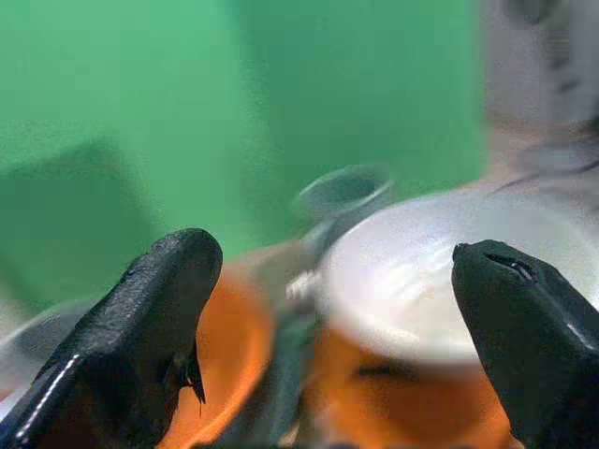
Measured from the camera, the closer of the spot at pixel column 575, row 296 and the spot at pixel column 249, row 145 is the spot at pixel column 575, row 296.
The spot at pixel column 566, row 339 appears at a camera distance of 6.4 centimeters.
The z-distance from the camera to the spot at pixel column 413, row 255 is 29.4 centimeters.
